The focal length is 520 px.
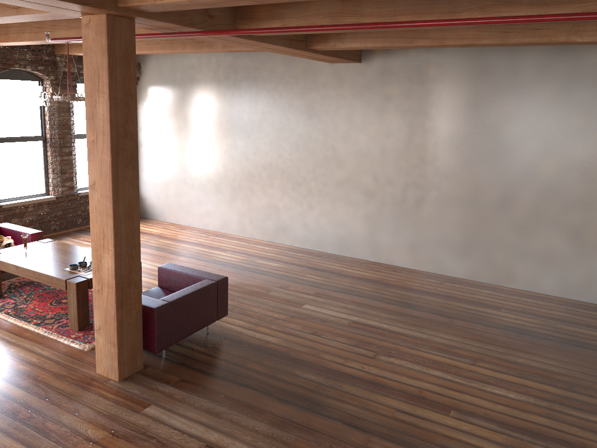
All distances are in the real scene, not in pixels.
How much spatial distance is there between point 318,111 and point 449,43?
3125mm

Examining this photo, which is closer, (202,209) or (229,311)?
(229,311)

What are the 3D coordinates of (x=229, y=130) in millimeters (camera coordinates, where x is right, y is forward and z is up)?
(-1235, 9313, 1246)

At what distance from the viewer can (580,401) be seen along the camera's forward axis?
4.48 m

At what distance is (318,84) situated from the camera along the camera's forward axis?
8.31 m

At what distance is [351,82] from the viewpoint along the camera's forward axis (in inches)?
316

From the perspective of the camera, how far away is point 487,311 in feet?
20.9

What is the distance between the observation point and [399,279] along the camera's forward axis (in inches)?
294

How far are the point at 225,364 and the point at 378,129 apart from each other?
4.45m

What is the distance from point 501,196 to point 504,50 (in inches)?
77.5

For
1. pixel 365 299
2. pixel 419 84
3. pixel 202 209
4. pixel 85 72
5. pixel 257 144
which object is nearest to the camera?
pixel 85 72

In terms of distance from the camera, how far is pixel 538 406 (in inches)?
172

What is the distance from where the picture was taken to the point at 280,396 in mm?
4389

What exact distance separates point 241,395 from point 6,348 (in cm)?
248

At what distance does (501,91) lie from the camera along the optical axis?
6.97m

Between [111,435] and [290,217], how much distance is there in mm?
5461

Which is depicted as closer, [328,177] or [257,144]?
[328,177]

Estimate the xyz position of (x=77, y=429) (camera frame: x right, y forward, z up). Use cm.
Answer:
(-165, 387, -172)

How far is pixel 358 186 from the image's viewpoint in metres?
8.22

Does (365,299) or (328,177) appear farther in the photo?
(328,177)

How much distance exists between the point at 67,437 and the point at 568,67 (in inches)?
265

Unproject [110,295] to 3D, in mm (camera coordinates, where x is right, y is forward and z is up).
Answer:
(-1604, 4405, -813)

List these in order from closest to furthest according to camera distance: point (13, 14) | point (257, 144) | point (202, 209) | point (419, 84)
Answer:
point (13, 14) → point (419, 84) → point (257, 144) → point (202, 209)
